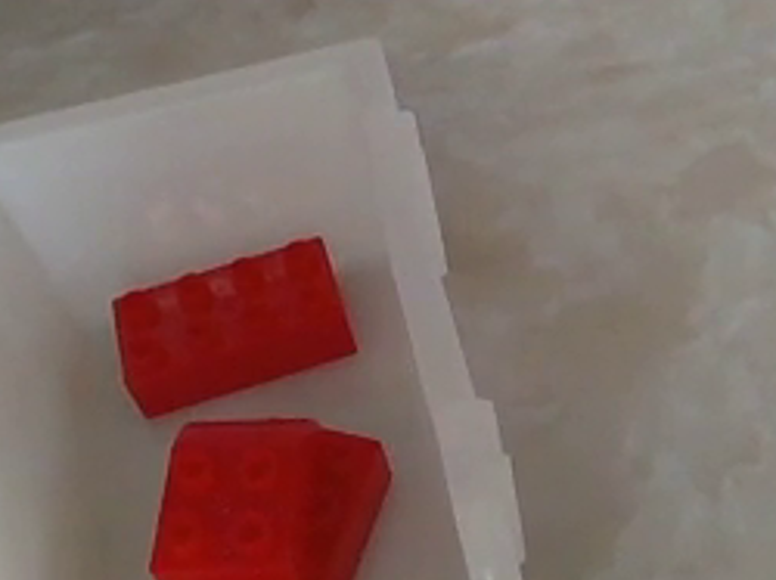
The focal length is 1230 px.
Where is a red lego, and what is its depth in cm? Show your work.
Location: (240, 324)
Endpoints: (121, 361), (340, 293)
Size in pixels = √((340 − 121)² + (361 − 293)²) = 229 px
Actual size ≈ 6.4 cm
Distance = focal length × actual size ÷ size in pixels = 1230 × 6.4 ÷ 229 = 34.4 cm
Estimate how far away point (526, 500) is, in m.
0.327
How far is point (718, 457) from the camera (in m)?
0.328
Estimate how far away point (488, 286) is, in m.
0.370
